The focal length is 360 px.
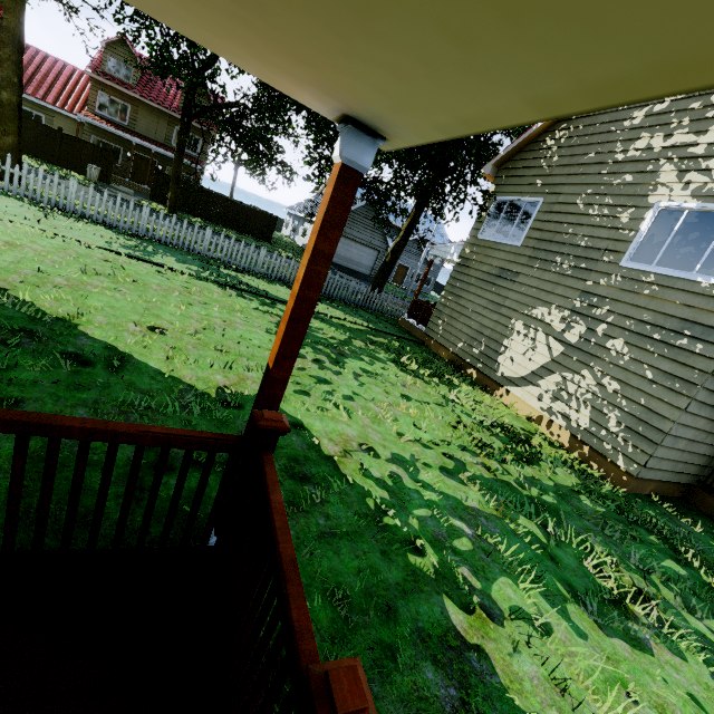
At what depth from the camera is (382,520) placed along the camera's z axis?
357cm

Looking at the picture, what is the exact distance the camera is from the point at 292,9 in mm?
1020

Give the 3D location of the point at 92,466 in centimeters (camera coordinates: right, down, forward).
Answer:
(-212, 88, 285)

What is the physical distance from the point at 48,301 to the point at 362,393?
16.3 feet

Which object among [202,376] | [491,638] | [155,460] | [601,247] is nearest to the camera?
[491,638]

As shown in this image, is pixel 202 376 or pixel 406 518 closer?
pixel 406 518

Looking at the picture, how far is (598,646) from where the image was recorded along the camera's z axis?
3.13 m

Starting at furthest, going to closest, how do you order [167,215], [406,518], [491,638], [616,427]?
[167,215], [616,427], [406,518], [491,638]

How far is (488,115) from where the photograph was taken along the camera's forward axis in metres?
1.16

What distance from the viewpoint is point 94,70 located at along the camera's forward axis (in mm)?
24844

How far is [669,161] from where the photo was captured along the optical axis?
7488mm

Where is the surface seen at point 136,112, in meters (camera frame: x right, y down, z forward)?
(-16.47, -18.31, 26.69)

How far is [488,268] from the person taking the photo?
1138cm

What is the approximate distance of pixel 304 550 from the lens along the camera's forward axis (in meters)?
2.86

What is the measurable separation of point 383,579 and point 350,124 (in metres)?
3.19

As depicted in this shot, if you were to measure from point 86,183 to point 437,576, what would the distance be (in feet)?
88.0

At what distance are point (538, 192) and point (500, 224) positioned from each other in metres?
1.38

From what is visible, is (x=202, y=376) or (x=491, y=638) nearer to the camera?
(x=491, y=638)

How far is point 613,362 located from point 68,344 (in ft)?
31.3

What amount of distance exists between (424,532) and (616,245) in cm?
804

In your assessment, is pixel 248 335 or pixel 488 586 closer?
pixel 488 586

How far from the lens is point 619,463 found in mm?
7086

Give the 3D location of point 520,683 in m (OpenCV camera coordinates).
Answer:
(1.17, 2.33, 2.55)
